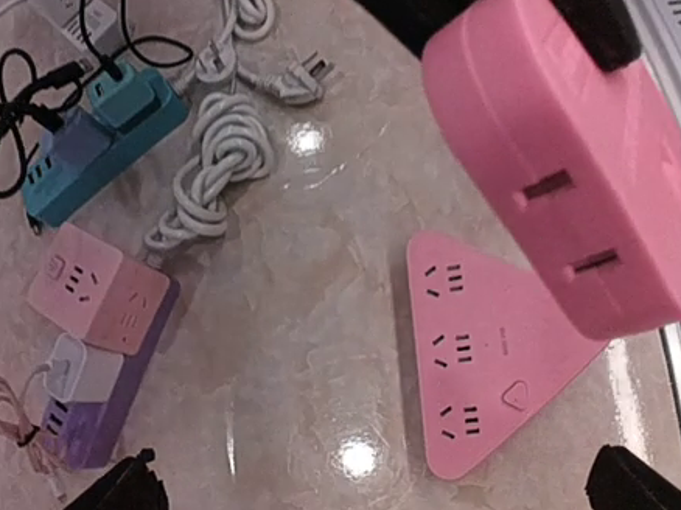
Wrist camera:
Q: Would the pink socket block located at (571, 148) need a longer hook than the pink triangular power strip to pull it in to the camera?
A: no
Q: If the pink triangular power strip and the pink socket block located at (571, 148) swapped places, would the pink triangular power strip end up closer to the camera than it is now?
A: yes
